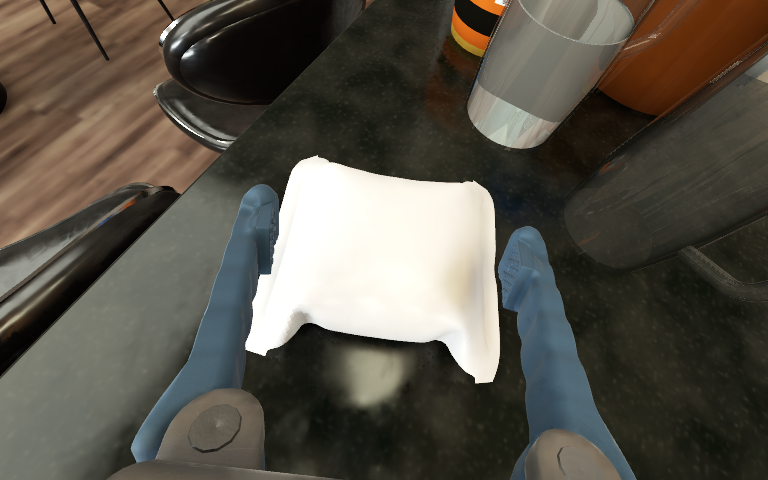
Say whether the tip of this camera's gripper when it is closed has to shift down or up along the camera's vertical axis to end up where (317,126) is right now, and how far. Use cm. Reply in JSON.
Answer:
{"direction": "up", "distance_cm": 11.1}

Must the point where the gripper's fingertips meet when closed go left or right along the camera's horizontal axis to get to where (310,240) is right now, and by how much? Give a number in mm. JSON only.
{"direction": "left", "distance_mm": 53}

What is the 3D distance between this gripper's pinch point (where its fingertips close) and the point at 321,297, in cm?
5.8

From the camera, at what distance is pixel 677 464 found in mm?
228

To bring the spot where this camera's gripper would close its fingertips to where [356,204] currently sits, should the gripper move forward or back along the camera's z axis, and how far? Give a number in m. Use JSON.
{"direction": "forward", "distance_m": 0.030}

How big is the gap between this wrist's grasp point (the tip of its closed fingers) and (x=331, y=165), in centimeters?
8.2

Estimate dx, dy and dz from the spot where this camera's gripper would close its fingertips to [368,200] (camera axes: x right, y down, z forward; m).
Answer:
(-0.016, -0.021, 0.032)

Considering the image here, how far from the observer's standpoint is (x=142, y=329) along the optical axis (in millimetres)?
226

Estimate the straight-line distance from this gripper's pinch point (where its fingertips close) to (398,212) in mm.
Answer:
32

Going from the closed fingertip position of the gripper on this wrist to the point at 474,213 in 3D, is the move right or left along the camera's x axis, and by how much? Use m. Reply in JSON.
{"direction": "right", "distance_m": 0.061}

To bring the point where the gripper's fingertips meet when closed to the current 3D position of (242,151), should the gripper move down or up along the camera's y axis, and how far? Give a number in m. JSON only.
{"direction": "up", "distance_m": 0.079}

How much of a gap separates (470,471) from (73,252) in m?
0.354

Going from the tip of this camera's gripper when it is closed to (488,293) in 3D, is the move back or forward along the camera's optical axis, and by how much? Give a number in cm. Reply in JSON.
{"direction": "forward", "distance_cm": 5.2}

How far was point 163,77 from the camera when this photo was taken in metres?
1.579

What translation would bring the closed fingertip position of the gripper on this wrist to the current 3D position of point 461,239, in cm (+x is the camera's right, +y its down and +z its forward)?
(4.6, 0.5, 3.5)

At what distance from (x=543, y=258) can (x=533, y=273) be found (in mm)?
20

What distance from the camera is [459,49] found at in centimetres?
40.4

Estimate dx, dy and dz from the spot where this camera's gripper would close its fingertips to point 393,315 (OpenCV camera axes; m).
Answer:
(0.000, 0.051, 0.015)

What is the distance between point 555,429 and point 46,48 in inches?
98.05

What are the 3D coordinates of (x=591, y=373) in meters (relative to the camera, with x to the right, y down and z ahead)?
(0.163, 0.105, 0.248)
